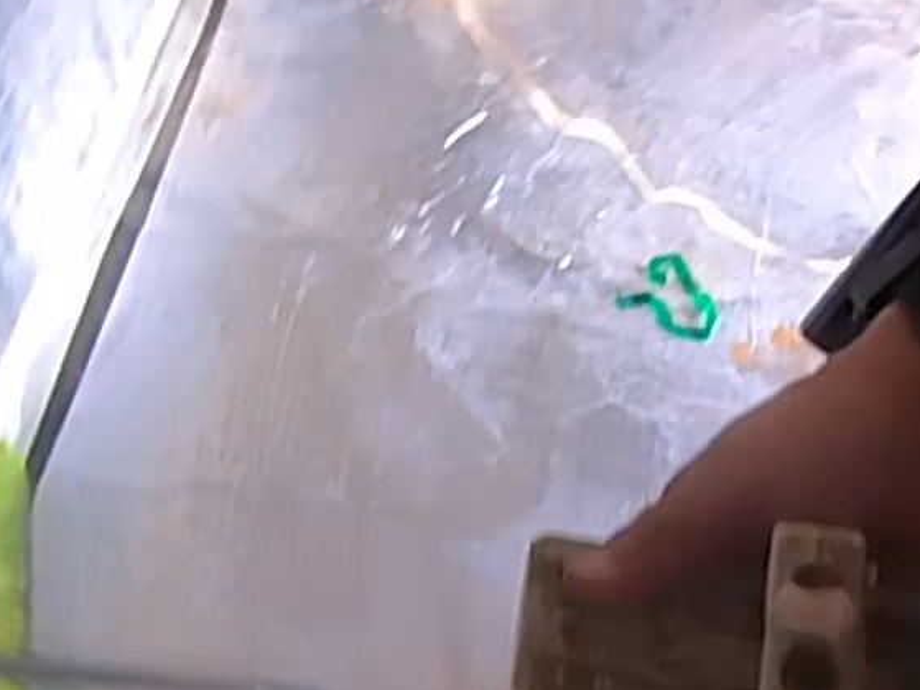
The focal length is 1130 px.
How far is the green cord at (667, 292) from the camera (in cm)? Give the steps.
Edge pixels: (641, 270), (713, 336)
Physical size ≈ 11.1 cm
Size in the image = √((713 - 641)² + (336 - 270)²) = 98 px
Distance = focal length × physical size / size in the image = 1130 × 11.1 / 98 = 128.0 cm
